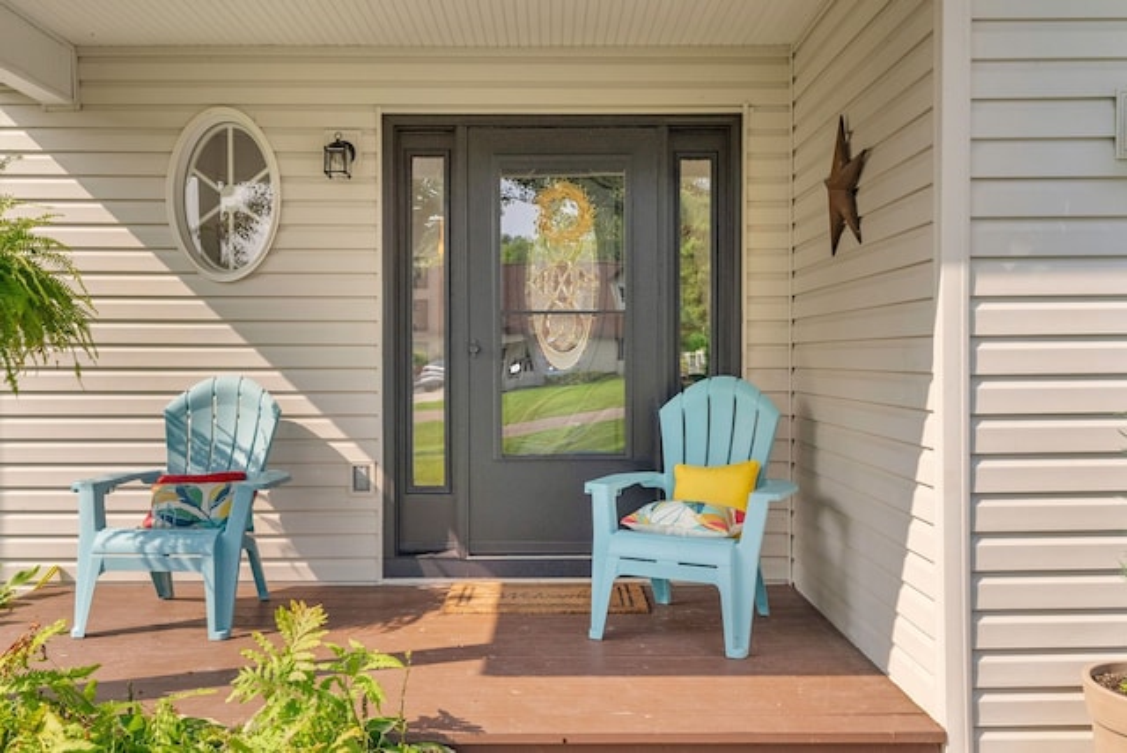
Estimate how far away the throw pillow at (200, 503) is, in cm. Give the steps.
Edge pixels: (143, 526), (245, 473)
Real span: about 43.8 cm
Span in the image = sqrt((245 - 143)^2 + (526 - 473)^2) = 115 px
Focal length: about 950 px
Depth = focal length * real span / span in the image = 950 * 43.8 / 115 = 361.8 cm
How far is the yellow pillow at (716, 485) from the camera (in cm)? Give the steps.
Edge pixels: (674, 482), (756, 486)
Real span: about 31.4 cm
Span in the image = sqrt((756 - 674)^2 + (486 - 482)^2) = 82 px
Depth = focal length * real span / span in the image = 950 * 31.4 / 82 = 363.8 cm
